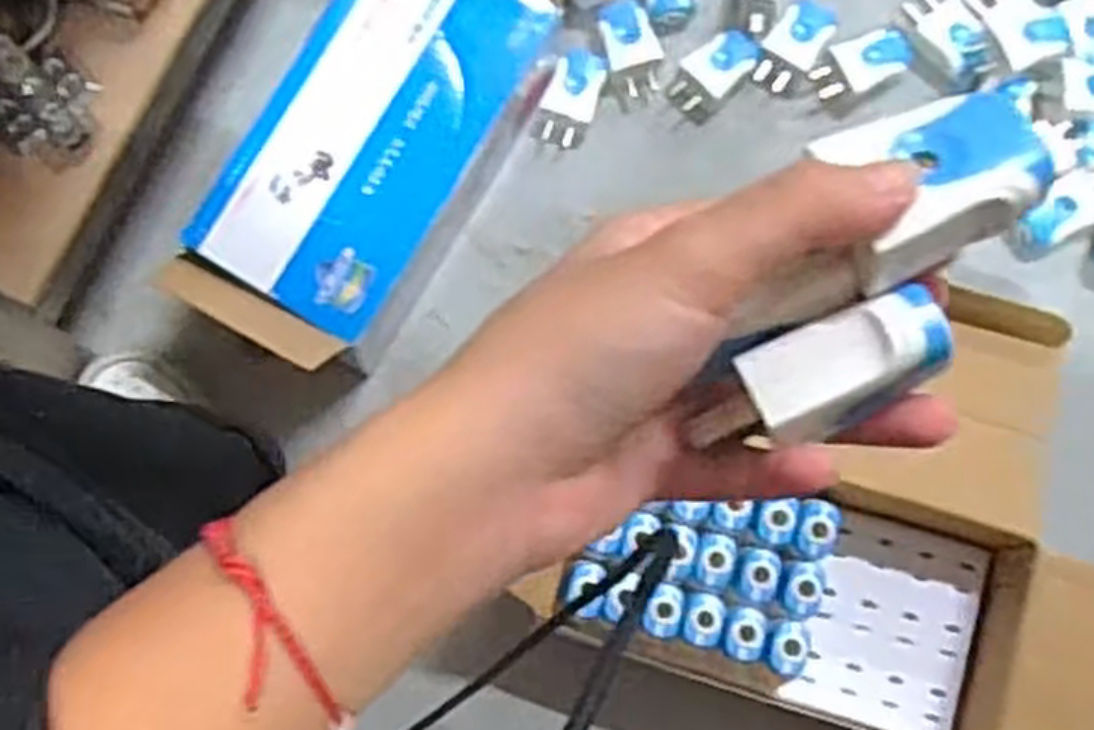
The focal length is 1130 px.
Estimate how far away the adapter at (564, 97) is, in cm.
65.3
